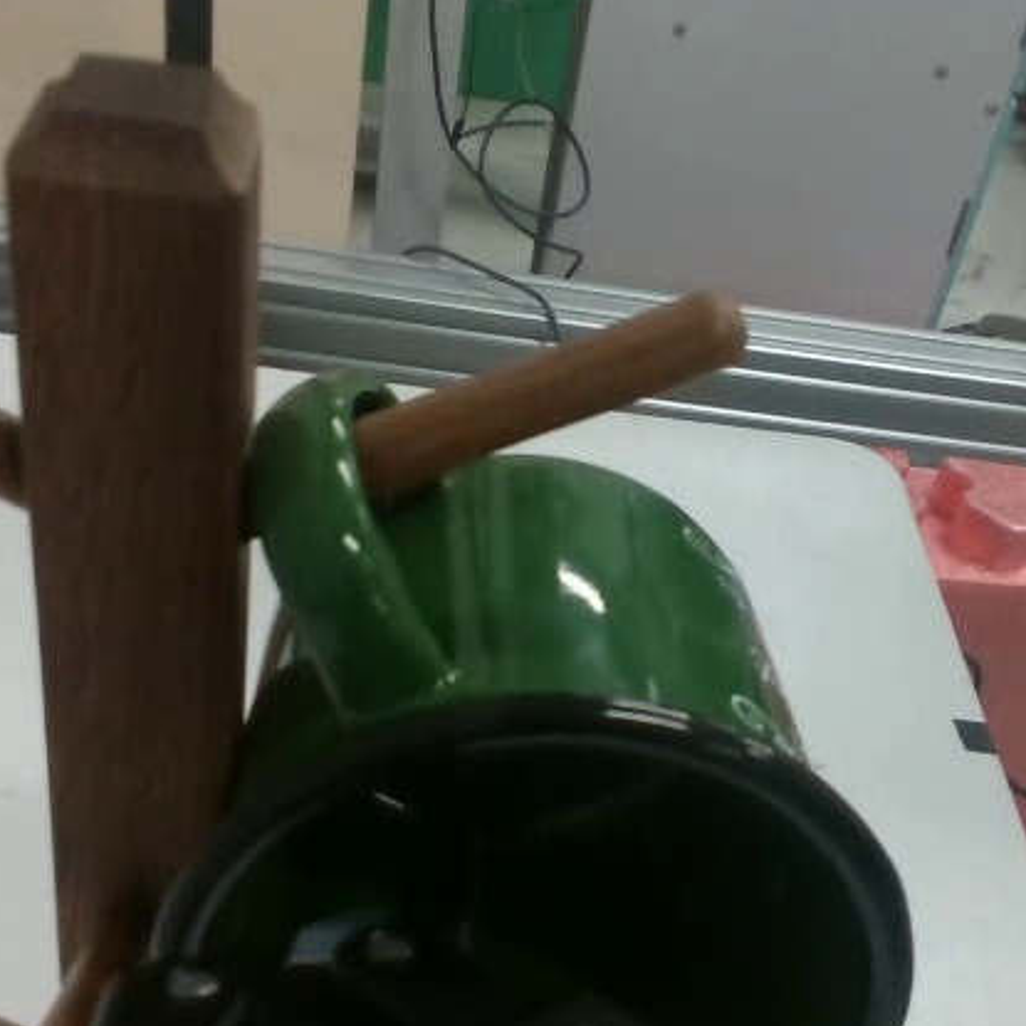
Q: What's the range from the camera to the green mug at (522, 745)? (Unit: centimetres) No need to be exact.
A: 16 cm
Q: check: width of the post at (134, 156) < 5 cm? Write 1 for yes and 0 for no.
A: 1
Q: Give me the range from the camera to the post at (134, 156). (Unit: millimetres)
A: 145 mm
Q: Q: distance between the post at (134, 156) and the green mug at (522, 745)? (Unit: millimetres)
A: 72 mm
